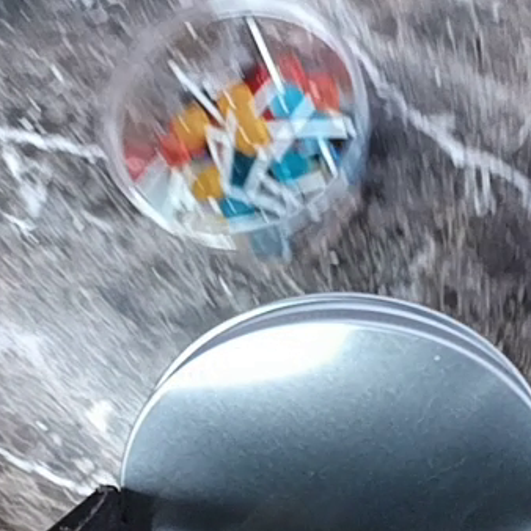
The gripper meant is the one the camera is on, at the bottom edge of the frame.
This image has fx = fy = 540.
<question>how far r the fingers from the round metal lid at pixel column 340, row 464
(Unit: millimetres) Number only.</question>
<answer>19</answer>
